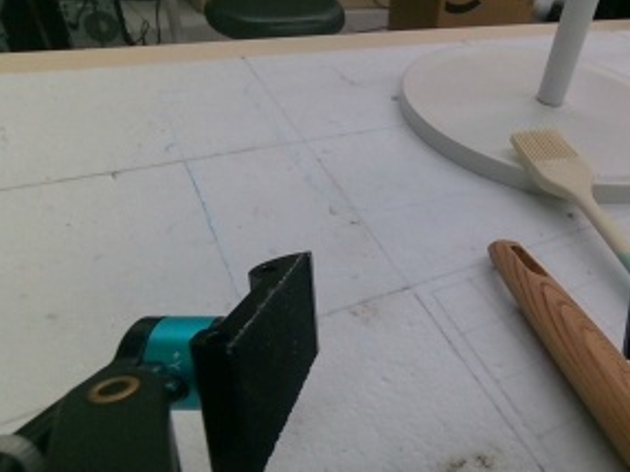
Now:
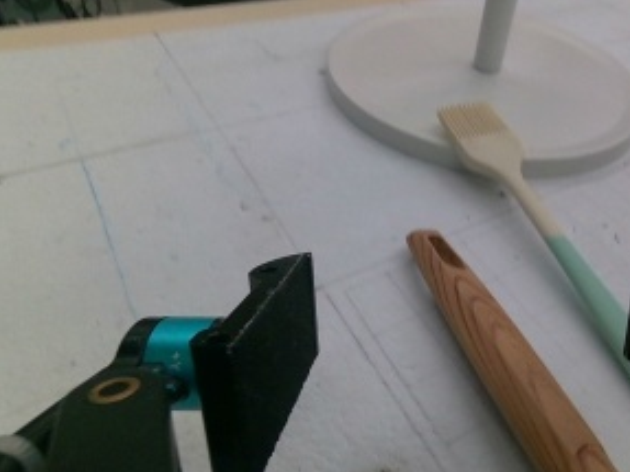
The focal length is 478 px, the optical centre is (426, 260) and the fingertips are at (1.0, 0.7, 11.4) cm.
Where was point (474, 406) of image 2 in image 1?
[562, 403]
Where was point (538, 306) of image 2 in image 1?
[614, 317]
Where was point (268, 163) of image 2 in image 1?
[352, 174]
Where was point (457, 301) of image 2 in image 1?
[544, 305]
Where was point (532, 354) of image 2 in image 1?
[619, 356]
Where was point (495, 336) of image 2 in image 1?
[584, 338]
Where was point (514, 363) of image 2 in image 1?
[605, 362]
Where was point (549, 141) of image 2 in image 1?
[615, 170]
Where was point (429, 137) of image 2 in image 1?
[502, 159]
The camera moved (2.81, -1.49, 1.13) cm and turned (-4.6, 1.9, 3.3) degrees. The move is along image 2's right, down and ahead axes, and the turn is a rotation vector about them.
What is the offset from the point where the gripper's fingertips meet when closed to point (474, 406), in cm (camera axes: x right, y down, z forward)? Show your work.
In image 1: (562, 403)
Lens distortion: small
With the camera's turn undone = (562, 403) rotated by (4.6, -1.9, -3.3) degrees = (549, 354)
Disparity in x = 549 - 474 = 75 px
Pixels from centre = 549 - 426 = 123 px
Depth = (focal length * move right - pixels from centre * move ahead) / disparity = (478 * 2.81 - 123 * 1.13) / 75 = (1343.18 - 138.99) / 75 = 1204.19 / 75 = 16.1 cm
Right of the camera = (x - centre x) * depth / focal length = (474 - 426) * 16.1 / 478 = 1.6 cm
Down from the camera = (y - centre y) * depth / focal length = (406 - 260) * 16.1 / 478 = 4.9 cm
Offset = (right, down, depth) - fingertips = (1.6, 4.9, 16.1) - (1.0, 0.7, 11.4) = (0.6, 4.2, 4.7) cm
Would closing now pinch that exact spot? no
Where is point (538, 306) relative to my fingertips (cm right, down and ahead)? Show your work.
In image 1: (614, 317)
Lens distortion: small
With the camera's turn undone = (614, 317) rotated by (4.6, -1.9, -3.3) degrees = (597, 268)
Disparity in x = 597 - 538 = 59 px
Pixels from centre = 597 - 426 = 171 px
Depth = (focal length * move right - pixels from centre * move ahead) / disparity = (478 * 2.81 - 171 * 1.13) / 59 = (1343.18 - 193.23) / 59 = 1149.95 / 59 = 19.5 cm
Right of the camera = (x - centre x) * depth / focal length = (538 - 426) * 19.5 / 478 = 4.6 cm
Down from the camera = (y - centre y) * depth / focal length = (306 - 260) * 19.5 / 478 = 1.9 cm
Offset = (right, down, depth) - fingertips = (4.6, 1.9, 19.5) - (1.0, 0.7, 11.4) = (3.6, 1.2, 8.1) cm
Would closing now pinch that exact spot? no
